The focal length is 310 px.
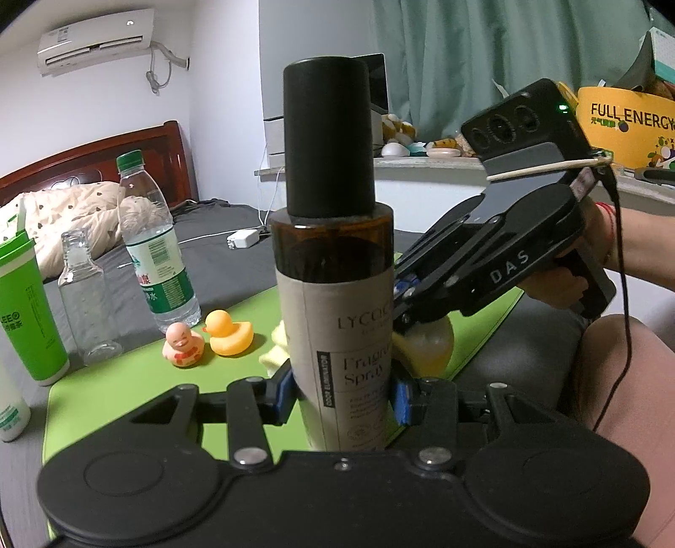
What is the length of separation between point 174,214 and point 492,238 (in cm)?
150.8

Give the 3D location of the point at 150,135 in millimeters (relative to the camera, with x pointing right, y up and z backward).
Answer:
(-1252, 1005, -1558)

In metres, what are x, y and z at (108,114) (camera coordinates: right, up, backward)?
(-1.534, 1.143, -1.357)

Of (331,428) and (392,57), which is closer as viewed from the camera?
(331,428)

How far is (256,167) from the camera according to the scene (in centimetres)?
112.4

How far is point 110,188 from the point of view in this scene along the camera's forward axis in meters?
1.03

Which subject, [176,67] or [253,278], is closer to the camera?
[253,278]

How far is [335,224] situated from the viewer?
9.1 cm

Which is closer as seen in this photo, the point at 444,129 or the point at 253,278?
the point at 253,278

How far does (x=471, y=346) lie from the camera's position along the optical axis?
270 mm

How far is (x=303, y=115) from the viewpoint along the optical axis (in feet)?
0.27

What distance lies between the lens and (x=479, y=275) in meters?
0.13

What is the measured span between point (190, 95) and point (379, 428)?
91.17 inches

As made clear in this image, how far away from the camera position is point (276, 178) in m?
1.00

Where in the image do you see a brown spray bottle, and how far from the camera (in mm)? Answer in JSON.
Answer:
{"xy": [338, 304], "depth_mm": 99}

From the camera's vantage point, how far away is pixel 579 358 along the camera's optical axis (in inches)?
11.32

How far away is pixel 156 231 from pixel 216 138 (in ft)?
4.61

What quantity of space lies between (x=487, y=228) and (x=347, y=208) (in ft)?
0.28

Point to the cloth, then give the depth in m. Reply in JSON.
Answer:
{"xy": [478, 326], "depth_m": 0.296}
